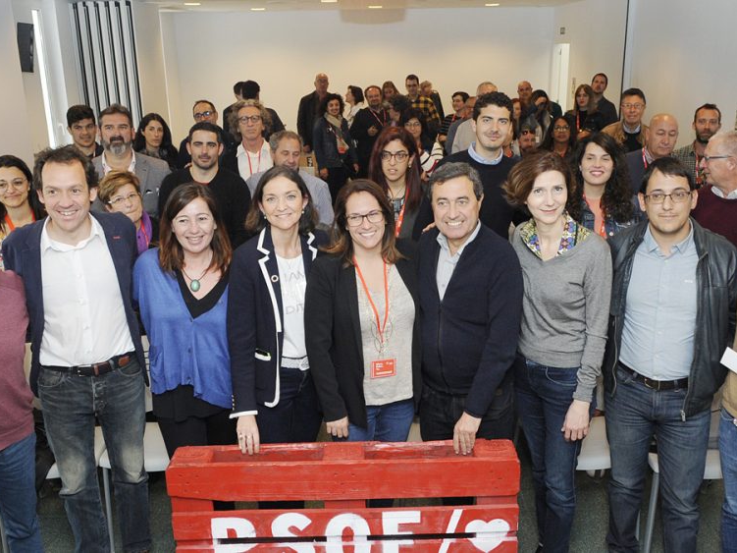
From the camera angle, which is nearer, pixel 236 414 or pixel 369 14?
pixel 236 414

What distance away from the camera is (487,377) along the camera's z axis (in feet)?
8.23

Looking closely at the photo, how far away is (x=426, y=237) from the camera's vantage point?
270 cm

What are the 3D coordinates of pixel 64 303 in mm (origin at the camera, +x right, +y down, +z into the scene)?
(-1101, 96, 2543)

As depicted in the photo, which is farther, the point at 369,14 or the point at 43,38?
the point at 369,14

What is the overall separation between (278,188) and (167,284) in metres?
0.55

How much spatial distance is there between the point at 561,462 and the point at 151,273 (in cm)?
172

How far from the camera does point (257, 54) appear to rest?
1519 cm

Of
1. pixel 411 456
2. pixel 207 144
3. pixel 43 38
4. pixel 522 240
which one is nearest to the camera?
pixel 411 456

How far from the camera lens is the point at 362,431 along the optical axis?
268cm

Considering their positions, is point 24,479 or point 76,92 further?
point 76,92

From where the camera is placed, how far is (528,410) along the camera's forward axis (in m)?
2.76

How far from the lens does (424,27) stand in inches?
596

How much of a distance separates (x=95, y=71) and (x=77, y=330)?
29.3 feet

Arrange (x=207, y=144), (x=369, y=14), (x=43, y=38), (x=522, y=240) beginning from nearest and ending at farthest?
(x=522, y=240)
(x=207, y=144)
(x=43, y=38)
(x=369, y=14)

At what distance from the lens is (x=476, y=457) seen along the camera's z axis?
2167 mm

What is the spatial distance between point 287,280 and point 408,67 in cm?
1351

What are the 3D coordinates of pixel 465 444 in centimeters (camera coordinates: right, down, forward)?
(33, 57, 239)

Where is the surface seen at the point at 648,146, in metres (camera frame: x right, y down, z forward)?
(1.96, -0.91, 4.91)

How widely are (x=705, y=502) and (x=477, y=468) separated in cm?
199

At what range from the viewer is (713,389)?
248 centimetres

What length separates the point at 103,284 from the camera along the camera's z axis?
8.50ft

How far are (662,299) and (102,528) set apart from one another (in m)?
2.36
